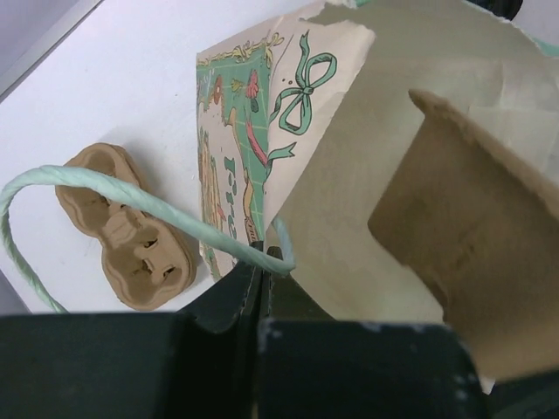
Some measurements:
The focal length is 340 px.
Operator: does the surface at 139,38 sit closer to the lens than the surface at 290,51 does
(A) No
(B) Yes
Robot: (A)
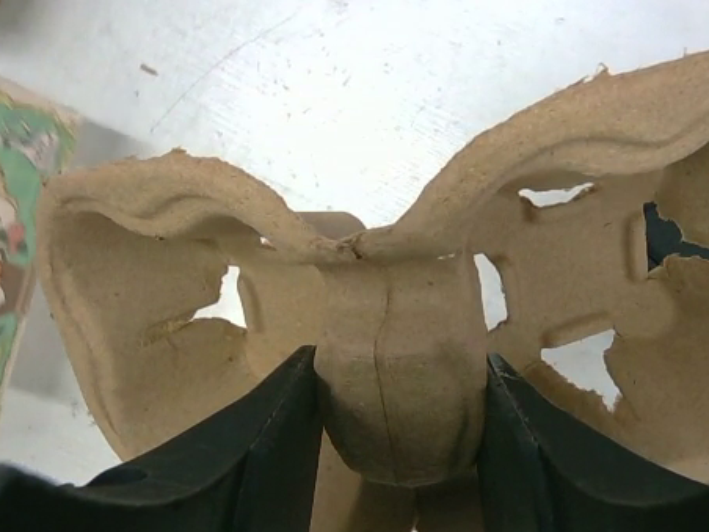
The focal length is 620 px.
Operator: does the surface at 232,457 sit closer to the lens than the surface at 425,413 does
(A) No
(B) Yes
Robot: (B)
